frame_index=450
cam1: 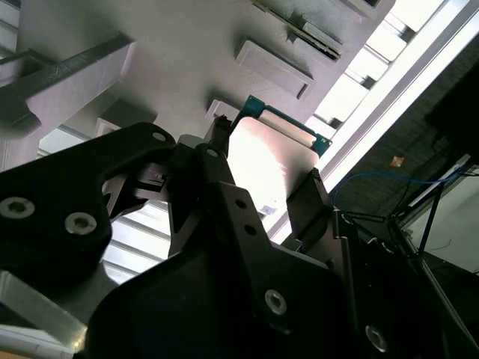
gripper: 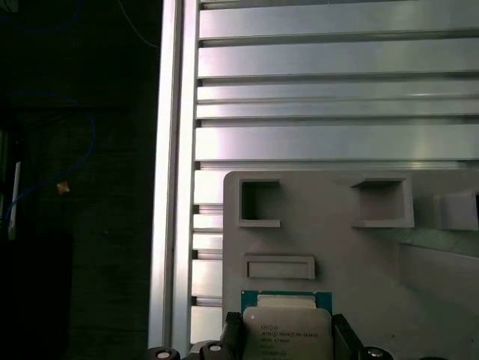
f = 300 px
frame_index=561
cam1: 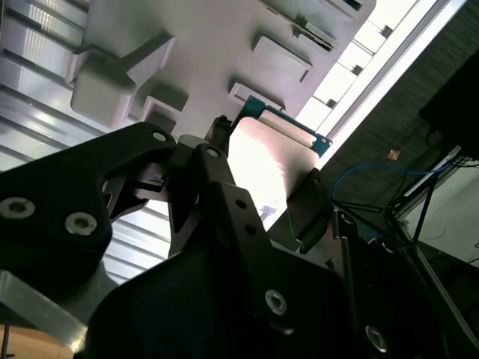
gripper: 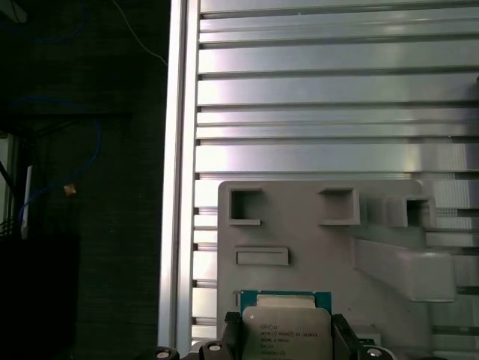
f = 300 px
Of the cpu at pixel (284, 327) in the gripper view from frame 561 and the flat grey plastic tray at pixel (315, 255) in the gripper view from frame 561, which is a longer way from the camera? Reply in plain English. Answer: The farther one is the flat grey plastic tray.
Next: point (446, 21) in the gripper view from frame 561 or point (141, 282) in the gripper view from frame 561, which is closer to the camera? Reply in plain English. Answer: I'd say point (446, 21) in the gripper view from frame 561.
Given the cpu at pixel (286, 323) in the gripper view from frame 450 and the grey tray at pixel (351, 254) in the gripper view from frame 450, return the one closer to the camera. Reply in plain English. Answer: The cpu is closest.
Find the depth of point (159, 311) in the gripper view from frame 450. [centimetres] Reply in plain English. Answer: Roughly 25.8 cm.
